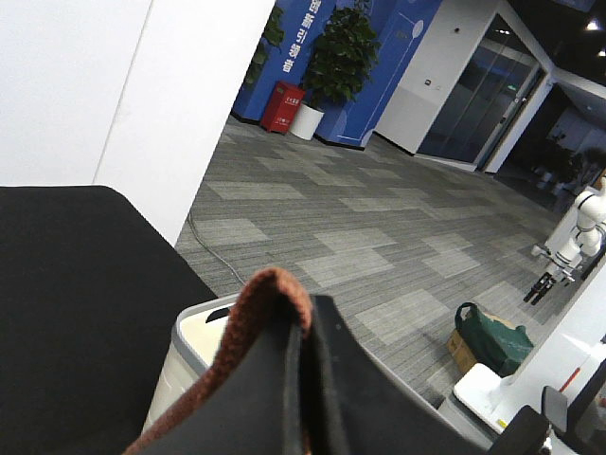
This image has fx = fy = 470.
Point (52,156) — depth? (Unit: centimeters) Approximately 108.2 centimeters
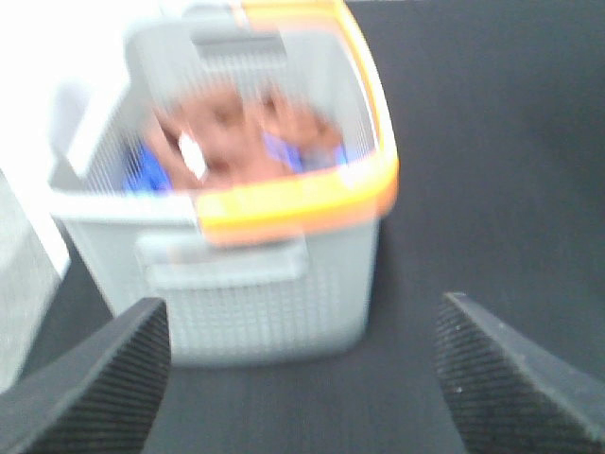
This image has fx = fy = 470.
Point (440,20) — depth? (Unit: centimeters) Approximately 106.7 centimeters
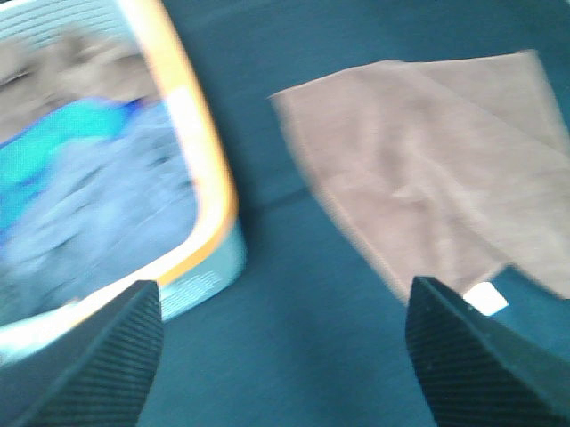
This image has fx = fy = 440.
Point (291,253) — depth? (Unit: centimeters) Approximately 49.3 centimeters
